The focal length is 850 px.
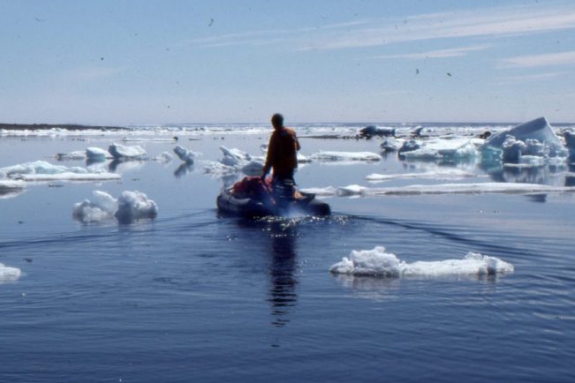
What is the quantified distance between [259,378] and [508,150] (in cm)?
3855

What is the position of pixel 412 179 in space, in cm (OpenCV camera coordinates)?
(457, -44, 3131)

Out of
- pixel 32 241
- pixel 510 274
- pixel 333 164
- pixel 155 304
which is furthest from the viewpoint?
pixel 333 164

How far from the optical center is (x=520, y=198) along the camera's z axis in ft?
77.6

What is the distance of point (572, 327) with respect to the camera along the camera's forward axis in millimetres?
8731

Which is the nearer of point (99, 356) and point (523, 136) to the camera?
point (99, 356)

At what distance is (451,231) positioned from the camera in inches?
652

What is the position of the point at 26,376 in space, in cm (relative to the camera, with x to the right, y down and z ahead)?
(-213, 151, 694)

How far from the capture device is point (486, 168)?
40362 millimetres

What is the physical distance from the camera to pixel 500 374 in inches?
279

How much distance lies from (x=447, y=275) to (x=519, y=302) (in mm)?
1689

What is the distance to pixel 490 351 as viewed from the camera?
25.5 ft

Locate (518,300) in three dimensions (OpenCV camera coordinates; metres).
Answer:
(2.67, 1.26, 10.00)

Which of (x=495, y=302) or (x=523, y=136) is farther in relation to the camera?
(x=523, y=136)

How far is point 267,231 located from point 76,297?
23.3 feet

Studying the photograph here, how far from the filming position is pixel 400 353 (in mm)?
7700

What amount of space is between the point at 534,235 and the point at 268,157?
234 inches

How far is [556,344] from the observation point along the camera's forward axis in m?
8.07

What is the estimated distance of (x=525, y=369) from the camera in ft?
23.8

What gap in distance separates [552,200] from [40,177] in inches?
672

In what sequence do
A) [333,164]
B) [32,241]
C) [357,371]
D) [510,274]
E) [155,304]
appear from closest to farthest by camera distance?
[357,371] < [155,304] < [510,274] < [32,241] < [333,164]

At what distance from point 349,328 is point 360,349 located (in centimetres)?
77
